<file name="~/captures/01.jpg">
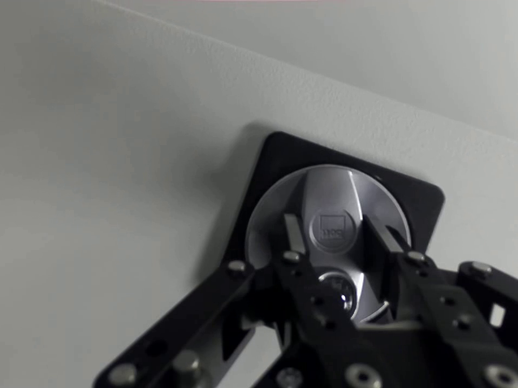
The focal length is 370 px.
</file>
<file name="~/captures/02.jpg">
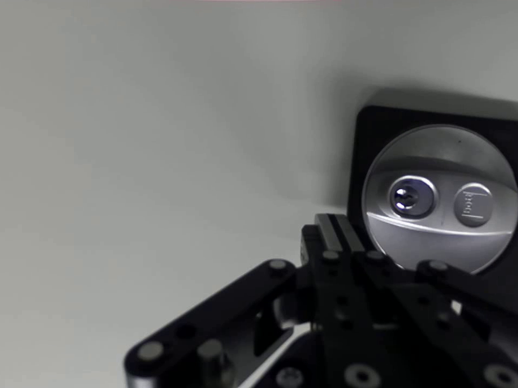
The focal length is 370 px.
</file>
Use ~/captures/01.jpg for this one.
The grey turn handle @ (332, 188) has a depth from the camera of 0.177m.
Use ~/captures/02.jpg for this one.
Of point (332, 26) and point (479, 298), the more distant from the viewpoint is point (332, 26).
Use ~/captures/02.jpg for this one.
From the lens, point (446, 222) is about 0.173m away.
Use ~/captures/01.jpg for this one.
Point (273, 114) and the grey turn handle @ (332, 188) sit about 0.054m from each other.
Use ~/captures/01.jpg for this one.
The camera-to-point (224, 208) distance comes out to 0.205m.
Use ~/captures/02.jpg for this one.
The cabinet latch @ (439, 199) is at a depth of 0.172m.
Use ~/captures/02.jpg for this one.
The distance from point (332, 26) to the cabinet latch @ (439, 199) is 0.098m.
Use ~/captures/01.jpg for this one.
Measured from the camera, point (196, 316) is 0.096m away.
